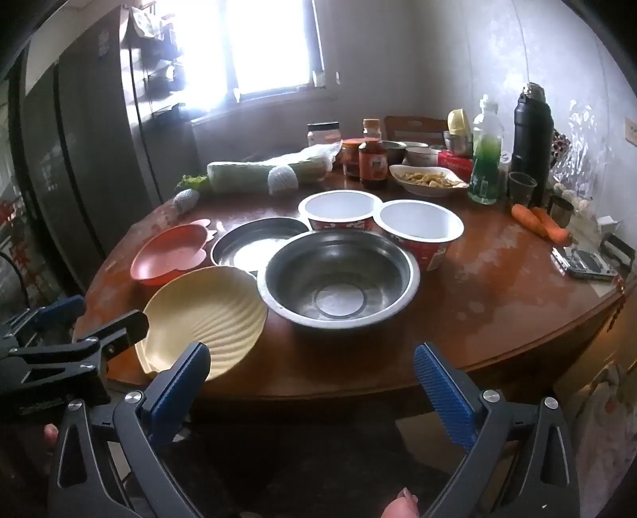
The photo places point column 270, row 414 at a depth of 17.6 cm.
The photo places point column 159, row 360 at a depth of 18.9 cm.
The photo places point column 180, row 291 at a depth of 25.5 cm.
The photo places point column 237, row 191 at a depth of 54.5 cm.
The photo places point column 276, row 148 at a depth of 135.9 cm.
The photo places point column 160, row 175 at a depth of 91.6 cm.
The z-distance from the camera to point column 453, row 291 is 23.8 cm.
